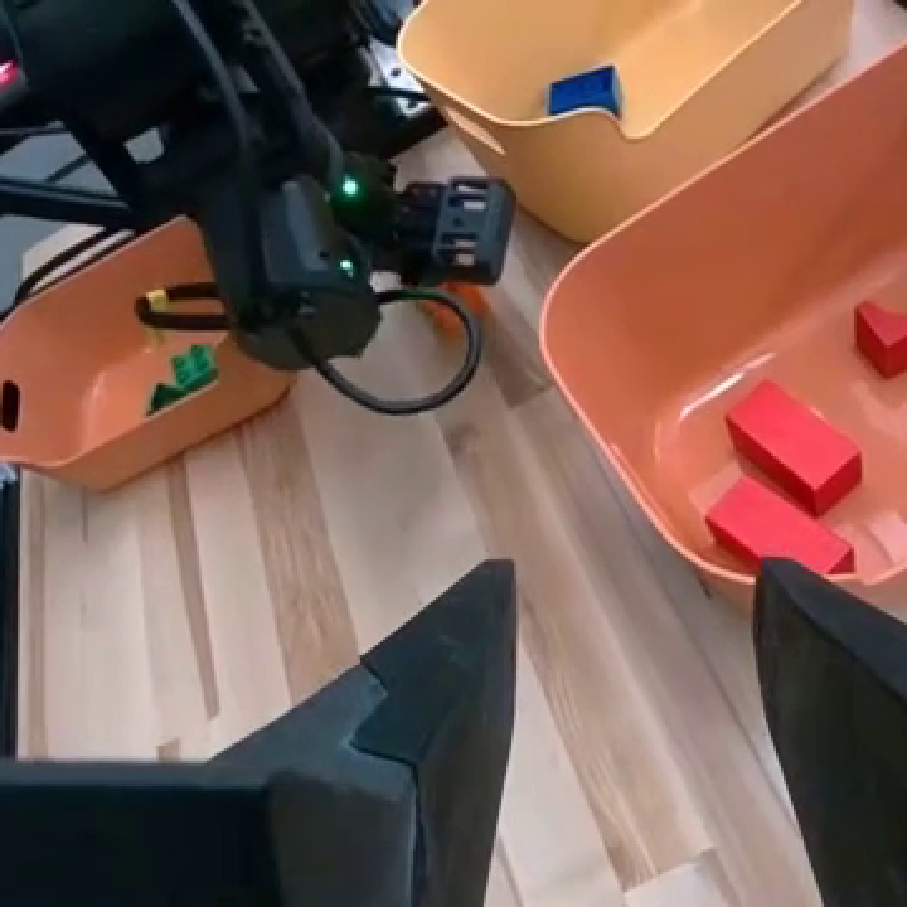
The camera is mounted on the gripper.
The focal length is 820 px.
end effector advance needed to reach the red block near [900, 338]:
11 inches.
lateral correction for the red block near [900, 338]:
Right.
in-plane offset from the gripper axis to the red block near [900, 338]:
Right: 6 inches, down: 1 inch.
